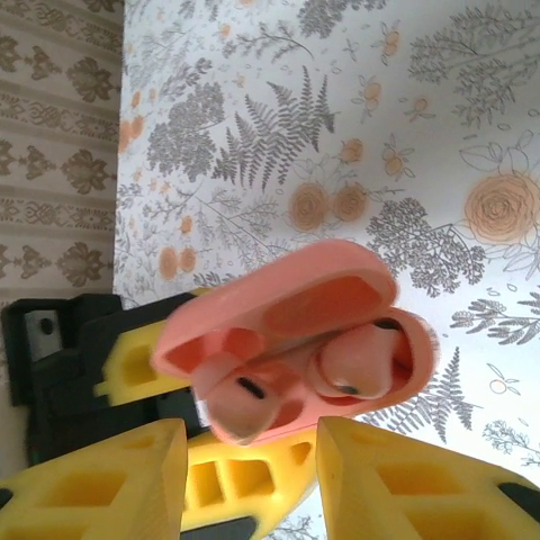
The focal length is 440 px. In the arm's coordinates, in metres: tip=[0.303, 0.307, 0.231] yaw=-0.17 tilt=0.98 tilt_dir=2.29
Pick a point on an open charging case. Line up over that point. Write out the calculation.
Open charging case: pixel (277, 297)
Where the gripper would land: (256, 435)
Offset right in the picture ≈ 0.011 m
Offset up in the picture ≈ 0.029 m
Picture right, in the arm's axes = (cos(yaw), sin(yaw)) = (cos(-0.17), sin(-0.17)) = (0.986, -0.169)
Picture up, in the arm's axes = (-sin(yaw), cos(yaw)) = (0.169, 0.986)
Move = offset right × picture right + offset up × picture up = 0.011 × (0.986, -0.169) + 0.029 × (0.169, 0.986) = (0.016, 0.027) m
Target = tip + move = (0.303, 0.307) + (0.016, 0.027) = (0.319, 0.334) m
Length of the move = √(0.016² + 0.027²) = 0.031 m
Lined up before moving (within 0.02 m)? 0.031 ≥ 0.02, so no
